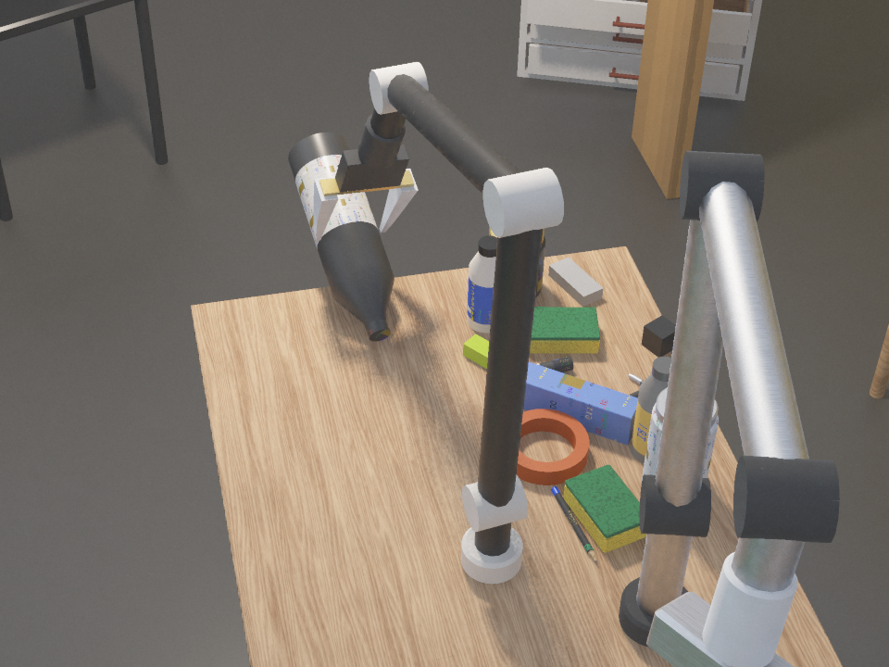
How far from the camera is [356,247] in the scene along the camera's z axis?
6.644 feet

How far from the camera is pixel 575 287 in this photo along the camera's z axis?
2092 millimetres

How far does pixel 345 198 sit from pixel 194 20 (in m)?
2.060

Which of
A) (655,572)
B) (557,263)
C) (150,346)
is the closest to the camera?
(655,572)

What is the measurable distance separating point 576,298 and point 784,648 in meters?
0.616

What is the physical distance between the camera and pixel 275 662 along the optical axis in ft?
5.382

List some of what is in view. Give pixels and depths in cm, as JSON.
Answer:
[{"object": "sponge", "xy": [605, 508], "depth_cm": 177.1}]

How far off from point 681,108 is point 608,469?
1.594 meters

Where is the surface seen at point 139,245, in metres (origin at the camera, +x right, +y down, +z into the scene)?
(-0.658, -0.189, 3.250)

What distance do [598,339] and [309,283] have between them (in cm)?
127.0

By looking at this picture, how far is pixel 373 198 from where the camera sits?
11.122 feet

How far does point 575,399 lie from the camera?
188.4 cm

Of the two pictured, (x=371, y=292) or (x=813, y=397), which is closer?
(x=371, y=292)

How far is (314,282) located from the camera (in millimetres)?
3170

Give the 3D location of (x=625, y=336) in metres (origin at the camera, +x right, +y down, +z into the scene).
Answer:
(0.246, 0.004, 2.046)

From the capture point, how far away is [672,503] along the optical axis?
1.532 metres

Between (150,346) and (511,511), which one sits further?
(150,346)

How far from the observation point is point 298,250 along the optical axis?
10.655 ft
